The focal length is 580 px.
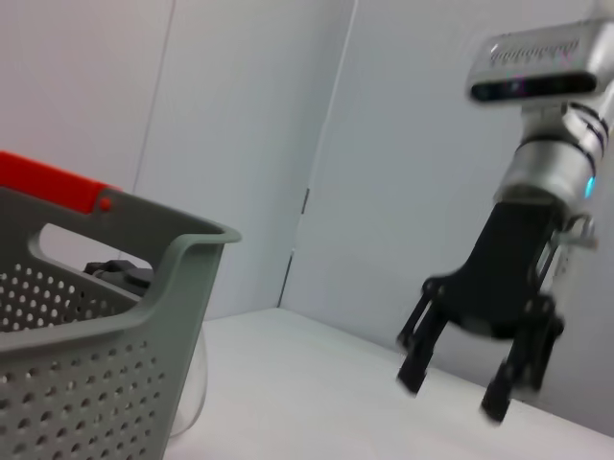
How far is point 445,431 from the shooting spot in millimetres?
638

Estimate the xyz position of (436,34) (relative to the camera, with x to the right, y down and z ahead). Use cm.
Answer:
(20.4, -30.4, 89.0)

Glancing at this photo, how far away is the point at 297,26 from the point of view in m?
0.809

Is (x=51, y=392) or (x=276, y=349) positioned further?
(x=276, y=349)

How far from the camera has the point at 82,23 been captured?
50.7 centimetres

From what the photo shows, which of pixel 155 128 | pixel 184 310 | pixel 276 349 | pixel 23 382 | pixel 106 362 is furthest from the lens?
pixel 276 349

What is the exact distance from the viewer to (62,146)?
52.4 cm

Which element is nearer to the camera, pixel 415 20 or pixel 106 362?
pixel 106 362

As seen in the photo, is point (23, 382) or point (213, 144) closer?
point (23, 382)

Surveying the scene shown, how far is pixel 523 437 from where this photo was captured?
68.0 centimetres

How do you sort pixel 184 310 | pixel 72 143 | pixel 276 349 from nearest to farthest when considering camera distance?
1. pixel 184 310
2. pixel 72 143
3. pixel 276 349

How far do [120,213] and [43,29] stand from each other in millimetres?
205

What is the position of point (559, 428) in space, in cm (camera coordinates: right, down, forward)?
(32.5, 24.5, 74.3)

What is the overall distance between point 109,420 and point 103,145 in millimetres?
361

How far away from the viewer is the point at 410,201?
0.902m

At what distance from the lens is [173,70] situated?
618 mm

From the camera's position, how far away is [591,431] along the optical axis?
76.0cm

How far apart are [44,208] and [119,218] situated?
0.066 m

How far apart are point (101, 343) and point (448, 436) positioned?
0.486m

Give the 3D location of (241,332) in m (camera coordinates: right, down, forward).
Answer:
(-0.082, 0.133, 0.797)

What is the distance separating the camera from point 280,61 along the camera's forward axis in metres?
0.795

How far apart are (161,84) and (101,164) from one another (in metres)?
0.109

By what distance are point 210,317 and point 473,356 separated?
1.279ft
